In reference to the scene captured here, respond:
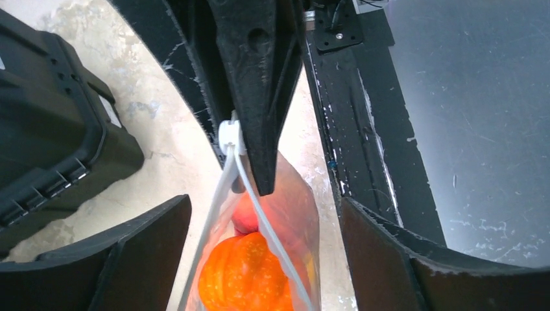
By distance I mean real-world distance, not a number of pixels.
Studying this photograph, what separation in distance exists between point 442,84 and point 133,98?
0.47 m

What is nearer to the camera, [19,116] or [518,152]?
[19,116]

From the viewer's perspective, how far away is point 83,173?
308mm

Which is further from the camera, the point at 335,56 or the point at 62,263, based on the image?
the point at 335,56

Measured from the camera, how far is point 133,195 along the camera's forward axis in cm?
41.2

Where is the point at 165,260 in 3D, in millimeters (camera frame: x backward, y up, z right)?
(-114, -43, -46)

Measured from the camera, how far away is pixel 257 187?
14.0 centimetres

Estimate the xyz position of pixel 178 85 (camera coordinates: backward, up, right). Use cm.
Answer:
(-11.1, 2.8, -4.0)

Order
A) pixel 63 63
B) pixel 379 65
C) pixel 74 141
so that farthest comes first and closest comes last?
1. pixel 379 65
2. pixel 63 63
3. pixel 74 141

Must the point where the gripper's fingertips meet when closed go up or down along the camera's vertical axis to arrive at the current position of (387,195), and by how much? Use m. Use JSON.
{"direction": "down", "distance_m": 0.026}

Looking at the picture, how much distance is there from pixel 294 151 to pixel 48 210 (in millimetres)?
335

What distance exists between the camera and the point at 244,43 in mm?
96

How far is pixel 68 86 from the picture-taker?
31.9 cm

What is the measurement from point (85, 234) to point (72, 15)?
400mm

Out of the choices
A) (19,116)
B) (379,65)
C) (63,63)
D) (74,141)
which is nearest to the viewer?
(19,116)

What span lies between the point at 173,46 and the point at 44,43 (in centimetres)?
34.9

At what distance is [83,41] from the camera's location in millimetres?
492

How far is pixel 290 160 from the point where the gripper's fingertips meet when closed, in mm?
252

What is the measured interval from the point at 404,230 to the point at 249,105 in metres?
0.07

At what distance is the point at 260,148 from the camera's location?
0.12 meters

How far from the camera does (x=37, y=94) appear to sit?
0.868 ft

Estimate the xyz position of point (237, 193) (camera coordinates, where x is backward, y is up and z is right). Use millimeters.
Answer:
(-141, -19, -21)

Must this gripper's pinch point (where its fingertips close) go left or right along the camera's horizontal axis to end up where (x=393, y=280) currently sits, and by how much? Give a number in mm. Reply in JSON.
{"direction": "right", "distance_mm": 41}

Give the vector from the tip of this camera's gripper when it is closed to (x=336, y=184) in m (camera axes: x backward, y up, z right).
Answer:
(-0.232, -0.014, 0.086)

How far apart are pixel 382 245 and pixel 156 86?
1.486 ft

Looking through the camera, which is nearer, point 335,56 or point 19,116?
point 19,116

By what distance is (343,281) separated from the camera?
1.158ft
